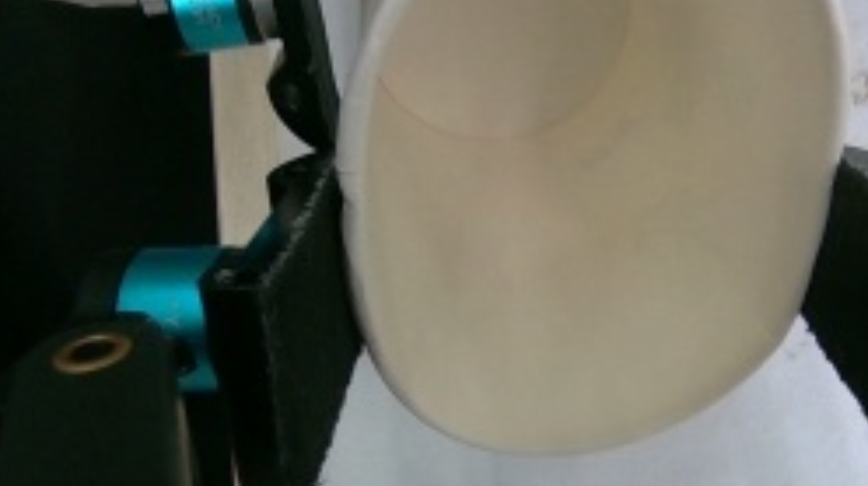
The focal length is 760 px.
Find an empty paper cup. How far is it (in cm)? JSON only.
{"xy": [596, 152], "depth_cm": 15.1}
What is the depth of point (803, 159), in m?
0.103
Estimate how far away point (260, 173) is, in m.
0.196
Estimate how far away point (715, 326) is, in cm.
11.2
